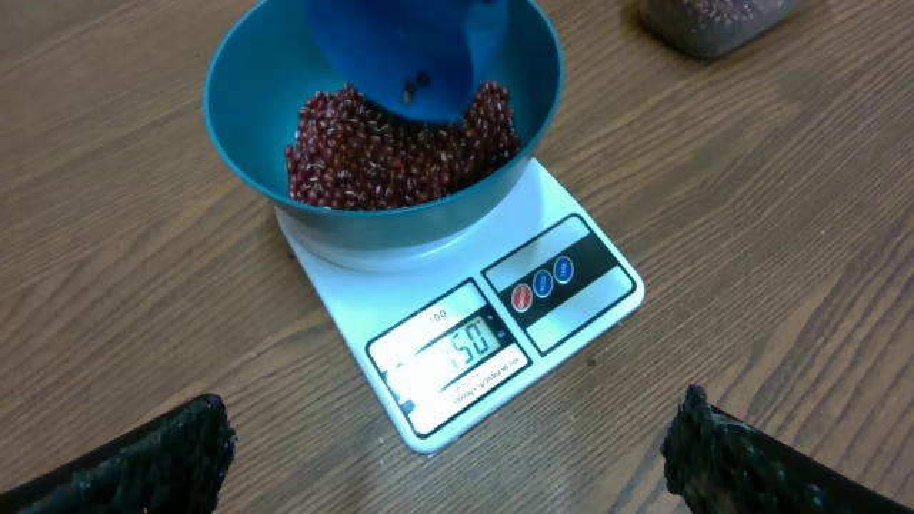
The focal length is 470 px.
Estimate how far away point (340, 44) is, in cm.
21.8
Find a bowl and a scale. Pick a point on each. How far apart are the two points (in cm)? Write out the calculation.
Bowl: pixel (272, 69), depth ≈ 25.3 cm
Scale: pixel (464, 311), depth ≈ 24.6 cm
Gap across the image ≈ 16.9 cm
Depth gap = 25.3 − 24.6 = 0.7 cm
Total distance = √(gap across the image² + depth gap²) = √(16.9² + 0.7²) = 16.9 cm
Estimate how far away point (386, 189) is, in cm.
23.8
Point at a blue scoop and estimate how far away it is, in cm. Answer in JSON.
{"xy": [410, 49], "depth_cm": 20.7}
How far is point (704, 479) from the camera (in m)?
0.09
